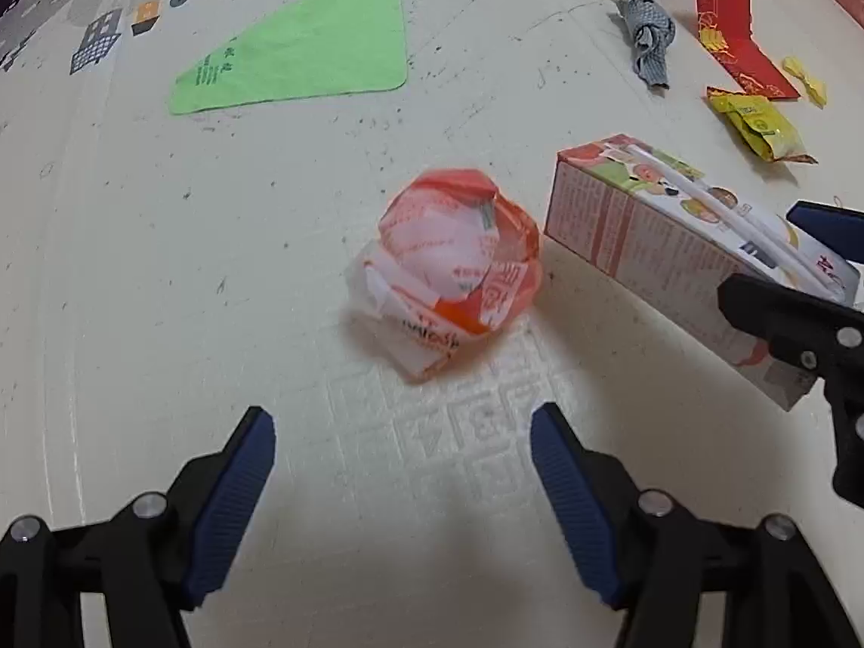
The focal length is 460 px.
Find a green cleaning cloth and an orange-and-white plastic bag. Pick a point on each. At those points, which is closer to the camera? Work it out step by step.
Green cleaning cloth: pixel (333, 42), depth ≈ 30.3 cm
Orange-and-white plastic bag: pixel (451, 267), depth ≈ 16.4 cm
Compare the depths: 16.4 < 30.3
Closer: orange-and-white plastic bag
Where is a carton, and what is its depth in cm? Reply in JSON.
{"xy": [631, 209], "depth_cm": 13.9}
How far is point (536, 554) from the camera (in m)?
0.169
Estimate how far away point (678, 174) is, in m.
0.144
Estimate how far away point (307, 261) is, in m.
0.229
